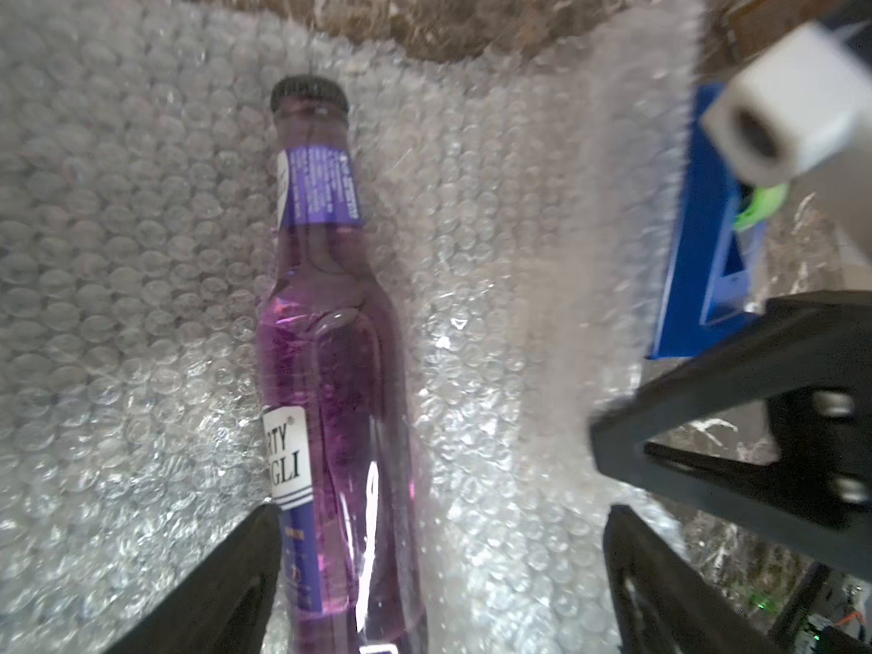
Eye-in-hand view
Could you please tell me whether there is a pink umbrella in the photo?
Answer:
No, there is no pink umbrella in the photo.
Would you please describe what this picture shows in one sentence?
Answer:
A purple glass bottle with a dark cap lies on clear bubble wrap, with black gripper parts and a blue object near the edges of the view.
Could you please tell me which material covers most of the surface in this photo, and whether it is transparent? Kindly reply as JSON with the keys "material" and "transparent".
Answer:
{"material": "bubble wrap", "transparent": true}
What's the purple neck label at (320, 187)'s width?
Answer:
0.9 inches
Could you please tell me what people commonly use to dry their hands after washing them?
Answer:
A towel.
